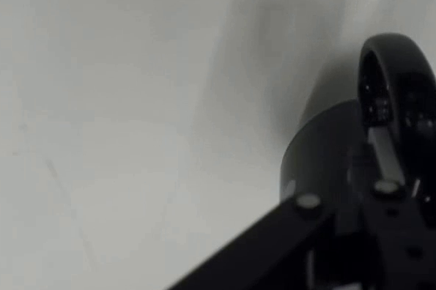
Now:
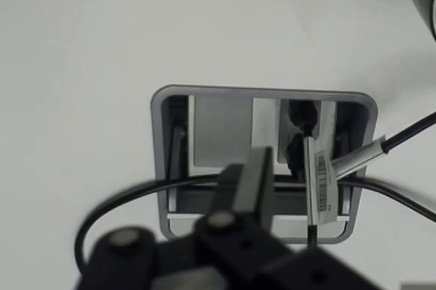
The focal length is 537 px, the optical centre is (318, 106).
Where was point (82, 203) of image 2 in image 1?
out of view
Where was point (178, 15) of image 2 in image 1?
out of view
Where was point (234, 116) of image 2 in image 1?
out of view
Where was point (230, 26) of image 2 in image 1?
[6, 235]
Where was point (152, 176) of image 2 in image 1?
out of view
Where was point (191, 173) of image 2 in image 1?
out of view
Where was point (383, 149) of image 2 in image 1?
out of view
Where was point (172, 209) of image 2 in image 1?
out of view
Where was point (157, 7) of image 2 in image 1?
out of view
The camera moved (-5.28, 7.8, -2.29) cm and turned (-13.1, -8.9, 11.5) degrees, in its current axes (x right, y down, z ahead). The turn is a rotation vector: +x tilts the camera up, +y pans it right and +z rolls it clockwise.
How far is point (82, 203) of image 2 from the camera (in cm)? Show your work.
In image 1: out of view, so can't triangulate
Depth ≈ 41.1 cm
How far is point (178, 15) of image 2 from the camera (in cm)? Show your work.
In image 1: out of view, so can't triangulate
Depth ≈ 33.8 cm
